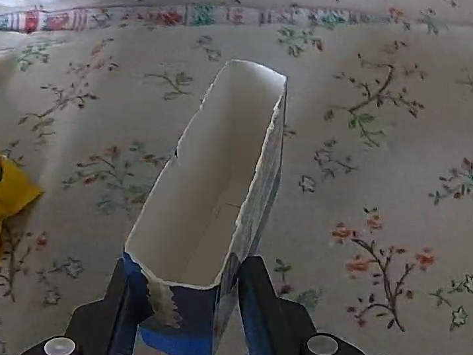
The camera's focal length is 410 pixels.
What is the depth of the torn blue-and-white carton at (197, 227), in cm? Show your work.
Real size ≈ 9.6 cm
Endpoints: (153, 347), (258, 64)
Size in pixels = √((258 − 153)² + (347 − 64)²) = 302 px
Depth = focal length × real size / size in pixels = 410 × 9.6 / 302 = 13.0 cm
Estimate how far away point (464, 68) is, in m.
0.216
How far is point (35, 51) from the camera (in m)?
0.292
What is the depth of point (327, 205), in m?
0.194
